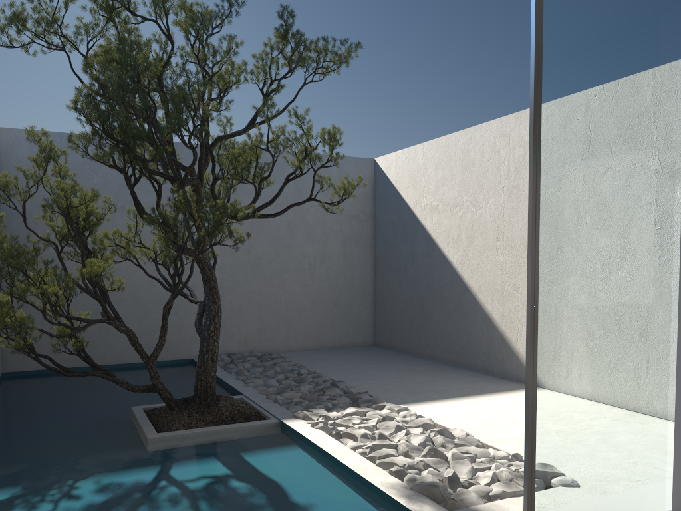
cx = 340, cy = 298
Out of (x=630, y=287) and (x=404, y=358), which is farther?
(x=404, y=358)

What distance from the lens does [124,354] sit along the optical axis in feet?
23.8

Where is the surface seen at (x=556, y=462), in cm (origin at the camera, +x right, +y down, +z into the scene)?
(91, 69, 246)

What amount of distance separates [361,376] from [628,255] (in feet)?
13.4

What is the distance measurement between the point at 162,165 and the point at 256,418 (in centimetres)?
211

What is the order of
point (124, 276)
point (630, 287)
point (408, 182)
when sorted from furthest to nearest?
point (408, 182), point (124, 276), point (630, 287)

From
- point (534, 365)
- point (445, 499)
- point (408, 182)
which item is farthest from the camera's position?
point (408, 182)

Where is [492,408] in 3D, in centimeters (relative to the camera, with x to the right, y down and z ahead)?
(129, 93, 499)

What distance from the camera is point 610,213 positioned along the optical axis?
8.29 ft

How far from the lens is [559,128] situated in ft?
7.78

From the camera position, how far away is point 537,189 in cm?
232

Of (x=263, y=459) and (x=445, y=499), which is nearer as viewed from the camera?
(x=445, y=499)

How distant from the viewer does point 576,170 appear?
2.42m

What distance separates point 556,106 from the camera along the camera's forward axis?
236cm

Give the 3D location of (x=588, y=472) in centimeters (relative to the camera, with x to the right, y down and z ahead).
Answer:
(107, 76, 255)

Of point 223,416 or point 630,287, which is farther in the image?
point 223,416

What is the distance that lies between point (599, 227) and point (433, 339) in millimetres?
4998

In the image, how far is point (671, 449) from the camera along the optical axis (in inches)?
110

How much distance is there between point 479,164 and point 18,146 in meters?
5.19

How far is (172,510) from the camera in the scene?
3074mm

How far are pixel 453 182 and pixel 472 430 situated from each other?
353 centimetres

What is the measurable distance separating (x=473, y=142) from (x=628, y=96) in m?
4.18

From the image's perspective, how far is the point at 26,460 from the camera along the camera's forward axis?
152 inches
